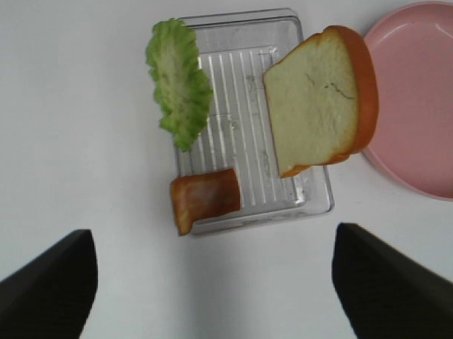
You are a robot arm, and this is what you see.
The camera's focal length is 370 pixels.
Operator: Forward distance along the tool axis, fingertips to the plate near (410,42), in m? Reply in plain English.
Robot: In the gripper's forward direction, the gap from the tips to the plate near (410,42) measures 0.321 metres.
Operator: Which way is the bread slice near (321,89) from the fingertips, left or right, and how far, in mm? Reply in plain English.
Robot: Relative to the jaws, the side-to-side position of the bread slice near (321,89) is 87 millimetres to the right.
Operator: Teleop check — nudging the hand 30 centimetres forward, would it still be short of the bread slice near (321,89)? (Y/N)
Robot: N
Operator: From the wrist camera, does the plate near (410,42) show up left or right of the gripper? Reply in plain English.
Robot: With the gripper as reference, the plate near (410,42) sits to the right.
